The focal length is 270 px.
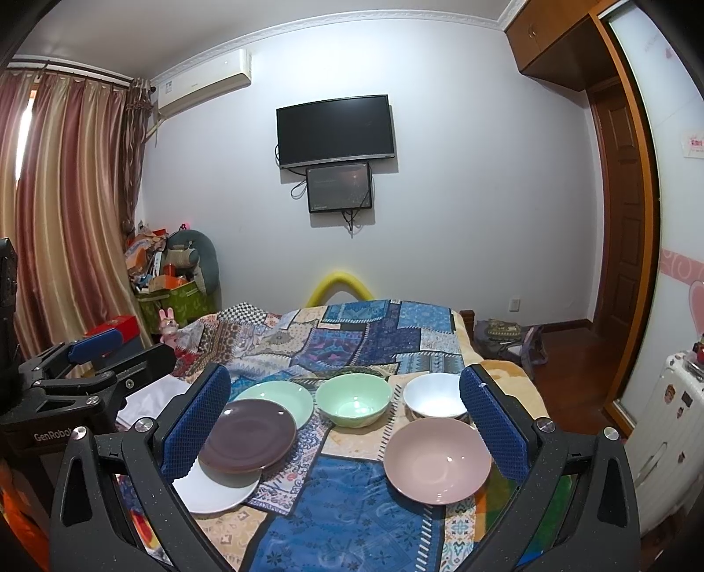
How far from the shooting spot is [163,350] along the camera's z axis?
0.424 ft

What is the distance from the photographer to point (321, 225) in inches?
68.12

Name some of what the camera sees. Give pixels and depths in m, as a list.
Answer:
- pink bowl (437,460): 0.355 m
- green bowl (354,405): 0.523 m
- white bowl (434,398): 0.512 m
- patchwork cloth (352,506): 0.294 m

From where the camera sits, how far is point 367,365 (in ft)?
2.531

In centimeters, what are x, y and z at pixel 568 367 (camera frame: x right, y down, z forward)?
(148.3, 49.4, 129.6)

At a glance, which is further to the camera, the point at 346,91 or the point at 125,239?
the point at 125,239

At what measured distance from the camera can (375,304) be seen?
1.070 meters

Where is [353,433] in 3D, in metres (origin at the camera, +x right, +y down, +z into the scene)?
(0.016, 0.248, 0.434)

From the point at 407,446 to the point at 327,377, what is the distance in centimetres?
33.7

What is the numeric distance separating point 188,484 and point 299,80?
2.121 m

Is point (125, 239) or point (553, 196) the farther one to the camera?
point (125, 239)

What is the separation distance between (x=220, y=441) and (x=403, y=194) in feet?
5.277

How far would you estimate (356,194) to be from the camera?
5.163 feet

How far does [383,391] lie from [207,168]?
6.465 feet

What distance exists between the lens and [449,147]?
4.856 feet

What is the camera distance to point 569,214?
1.460m

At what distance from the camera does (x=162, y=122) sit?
5.296 ft
